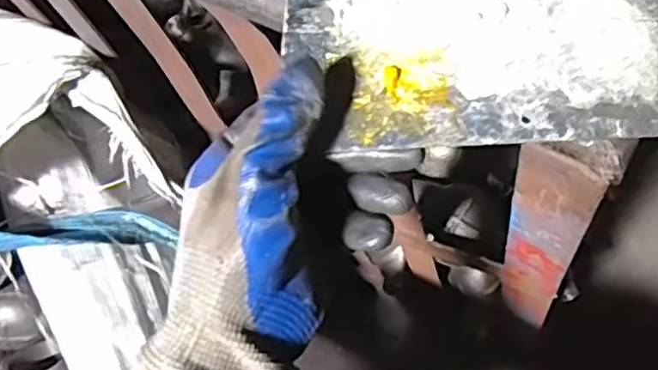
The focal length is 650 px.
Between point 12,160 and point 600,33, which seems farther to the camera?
point 12,160

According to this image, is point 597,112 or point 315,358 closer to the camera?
point 597,112

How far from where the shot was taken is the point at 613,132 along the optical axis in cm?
28.0

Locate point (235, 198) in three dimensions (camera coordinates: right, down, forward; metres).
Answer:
(-0.035, 0.005, 0.265)

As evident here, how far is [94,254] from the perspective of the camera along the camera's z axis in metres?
0.63

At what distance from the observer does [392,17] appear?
1.073ft

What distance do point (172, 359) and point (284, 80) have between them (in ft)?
0.38

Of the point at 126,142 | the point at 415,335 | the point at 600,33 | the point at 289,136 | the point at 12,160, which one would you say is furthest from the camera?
the point at 415,335

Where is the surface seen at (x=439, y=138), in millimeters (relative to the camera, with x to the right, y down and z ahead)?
(51, -22, 296)

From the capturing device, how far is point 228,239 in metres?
0.26

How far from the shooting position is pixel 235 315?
260 millimetres

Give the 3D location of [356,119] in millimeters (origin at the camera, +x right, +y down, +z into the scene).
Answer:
(14, -31, 306)

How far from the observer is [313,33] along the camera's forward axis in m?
0.33

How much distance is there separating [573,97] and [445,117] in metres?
0.06

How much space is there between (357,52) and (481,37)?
2.46 inches

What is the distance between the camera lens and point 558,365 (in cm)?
109.7

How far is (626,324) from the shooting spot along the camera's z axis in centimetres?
103.3

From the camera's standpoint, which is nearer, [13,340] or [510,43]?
[510,43]

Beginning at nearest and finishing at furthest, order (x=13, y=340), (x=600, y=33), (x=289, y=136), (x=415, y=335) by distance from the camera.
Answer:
1. (x=289, y=136)
2. (x=600, y=33)
3. (x=13, y=340)
4. (x=415, y=335)

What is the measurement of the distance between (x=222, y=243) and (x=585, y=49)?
191mm

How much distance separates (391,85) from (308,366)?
0.25 meters

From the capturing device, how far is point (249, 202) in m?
0.26

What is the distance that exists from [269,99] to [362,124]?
51mm
